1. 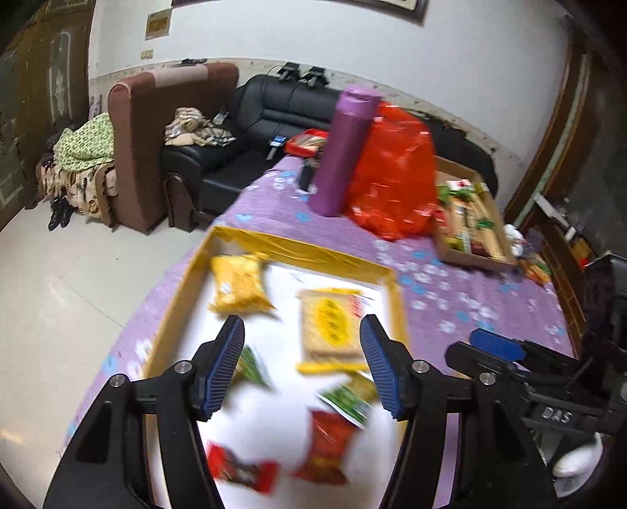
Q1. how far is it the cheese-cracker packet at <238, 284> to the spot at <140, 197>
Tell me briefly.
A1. Estimated: 122.6 centimeters.

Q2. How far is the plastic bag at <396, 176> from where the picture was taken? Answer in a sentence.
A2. It's roughly 36.4 centimeters from the lens.

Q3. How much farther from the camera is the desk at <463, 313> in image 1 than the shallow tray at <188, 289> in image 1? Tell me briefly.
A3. Roughly 9.6 centimeters.

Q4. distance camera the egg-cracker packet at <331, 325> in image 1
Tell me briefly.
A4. 24.2 centimeters or so.

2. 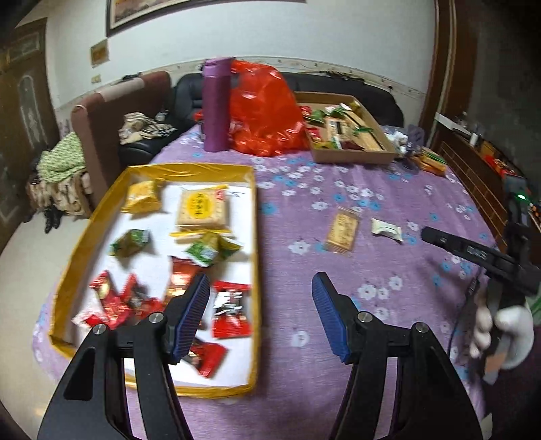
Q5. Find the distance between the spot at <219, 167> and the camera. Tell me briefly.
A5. Maybe 34.0 centimeters.

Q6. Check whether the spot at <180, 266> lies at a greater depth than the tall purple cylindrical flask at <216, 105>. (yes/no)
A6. no

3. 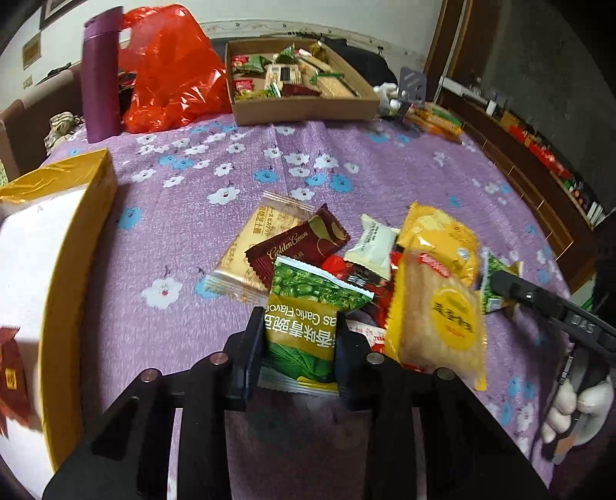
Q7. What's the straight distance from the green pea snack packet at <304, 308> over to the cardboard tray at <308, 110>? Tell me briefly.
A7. 26.5 centimeters or so.

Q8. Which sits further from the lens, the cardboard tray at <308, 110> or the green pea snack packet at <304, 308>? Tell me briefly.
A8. Farther: the cardboard tray

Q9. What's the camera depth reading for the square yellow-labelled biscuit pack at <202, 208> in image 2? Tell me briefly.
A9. Roughly 28.6 centimeters from the viewpoint.

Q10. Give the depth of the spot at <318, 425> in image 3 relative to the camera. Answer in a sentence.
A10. It's about 10.0 centimeters away.

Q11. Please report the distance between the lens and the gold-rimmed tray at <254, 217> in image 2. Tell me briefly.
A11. Approximately 26.2 centimeters.

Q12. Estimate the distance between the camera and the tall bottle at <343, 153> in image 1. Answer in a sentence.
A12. I'd say 34.2 centimeters.

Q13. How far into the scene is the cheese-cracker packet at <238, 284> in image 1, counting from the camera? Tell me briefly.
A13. About 23.6 centimeters.

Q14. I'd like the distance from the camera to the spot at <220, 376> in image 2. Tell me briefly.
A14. Close to 15.5 centimeters.

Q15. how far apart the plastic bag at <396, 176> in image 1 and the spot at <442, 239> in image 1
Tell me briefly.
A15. Somewhere around 14.1 centimeters.

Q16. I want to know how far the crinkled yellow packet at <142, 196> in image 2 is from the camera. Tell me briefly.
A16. Looks like 28.1 centimeters.

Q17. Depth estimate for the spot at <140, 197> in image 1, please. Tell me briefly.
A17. 108.0 centimeters, roughly.

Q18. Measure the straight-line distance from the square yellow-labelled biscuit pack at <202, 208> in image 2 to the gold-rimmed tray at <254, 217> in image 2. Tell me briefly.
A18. Estimated: 8.0 centimeters.

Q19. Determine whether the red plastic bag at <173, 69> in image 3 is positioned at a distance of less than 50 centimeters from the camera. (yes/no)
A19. yes

